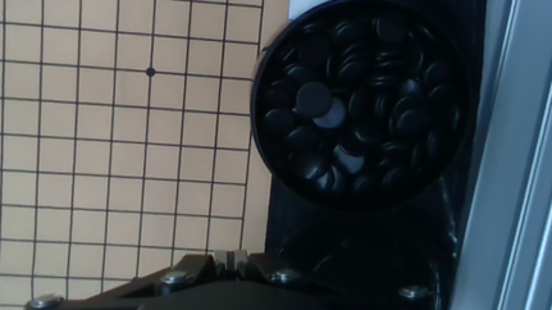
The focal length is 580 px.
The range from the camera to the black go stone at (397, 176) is 34.6 cm.
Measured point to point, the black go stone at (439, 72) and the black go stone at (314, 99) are 7.4 cm apart.
